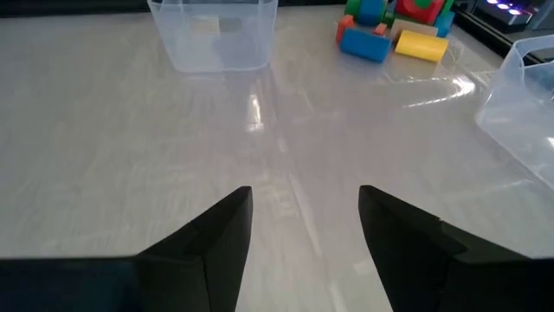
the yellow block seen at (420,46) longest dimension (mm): 63
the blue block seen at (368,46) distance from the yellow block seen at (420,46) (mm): 73
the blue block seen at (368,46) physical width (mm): 30
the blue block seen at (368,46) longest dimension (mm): 64
